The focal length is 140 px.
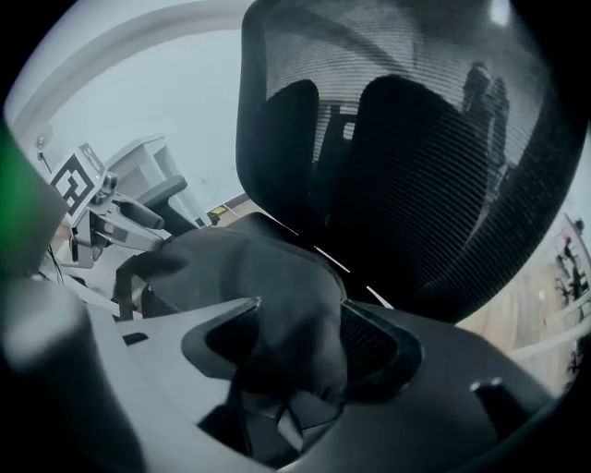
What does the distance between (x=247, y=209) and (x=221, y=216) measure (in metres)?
0.230

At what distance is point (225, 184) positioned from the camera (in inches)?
38.28

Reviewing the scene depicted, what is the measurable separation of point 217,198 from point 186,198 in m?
0.230

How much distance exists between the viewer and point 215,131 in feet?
2.313

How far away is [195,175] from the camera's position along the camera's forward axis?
79.1cm

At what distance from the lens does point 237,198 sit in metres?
1.094

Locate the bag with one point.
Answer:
(231,269)

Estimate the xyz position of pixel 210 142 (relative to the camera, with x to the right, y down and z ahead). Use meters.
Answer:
(-0.570, -0.606, 0.727)

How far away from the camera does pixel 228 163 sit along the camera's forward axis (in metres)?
0.895

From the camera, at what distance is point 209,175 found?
0.853 metres

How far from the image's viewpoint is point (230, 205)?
1086 millimetres

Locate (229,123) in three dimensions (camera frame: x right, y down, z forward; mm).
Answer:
(-448, -743, 724)

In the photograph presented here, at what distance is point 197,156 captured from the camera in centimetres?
72.7
